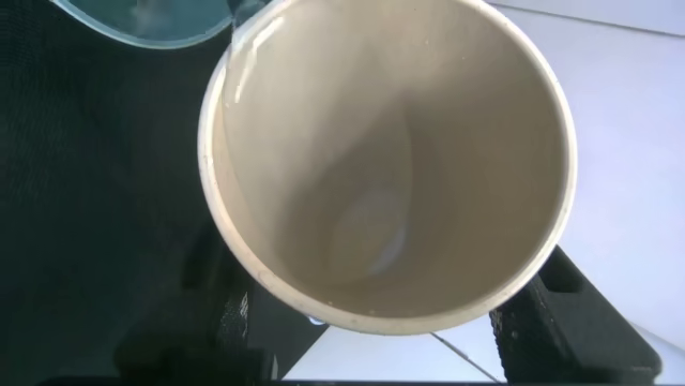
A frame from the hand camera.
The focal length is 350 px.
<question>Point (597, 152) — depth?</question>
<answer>Roughly 43 centimetres.</answer>
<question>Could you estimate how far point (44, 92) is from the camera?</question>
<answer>It's roughly 17 centimetres from the lens.</answer>
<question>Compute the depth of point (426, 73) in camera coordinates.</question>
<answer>I'd say 11 centimetres.</answer>
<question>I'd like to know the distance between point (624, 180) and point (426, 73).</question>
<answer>Around 47 centimetres, point to point.</answer>
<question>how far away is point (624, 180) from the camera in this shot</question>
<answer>44 centimetres or so.</answer>
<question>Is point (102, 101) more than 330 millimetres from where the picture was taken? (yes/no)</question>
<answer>no</answer>
